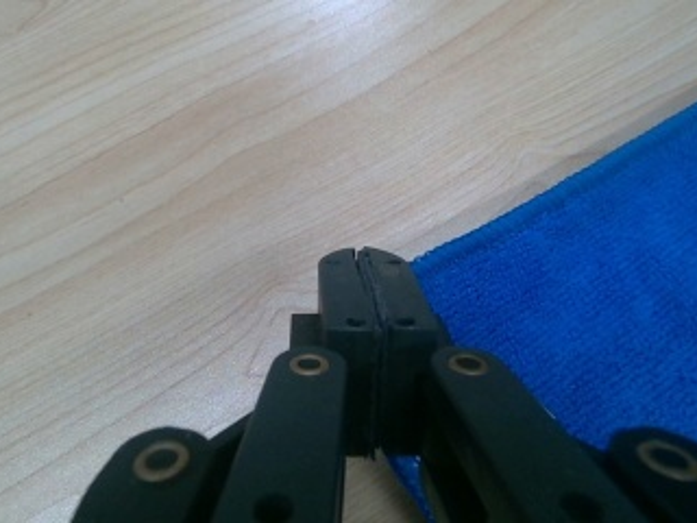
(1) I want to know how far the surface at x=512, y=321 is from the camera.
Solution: approximately 13.2 cm
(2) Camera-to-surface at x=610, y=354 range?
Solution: approximately 12.9 cm
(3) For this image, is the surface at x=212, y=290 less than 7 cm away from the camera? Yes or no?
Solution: no
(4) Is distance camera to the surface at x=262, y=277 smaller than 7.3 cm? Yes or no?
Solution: no
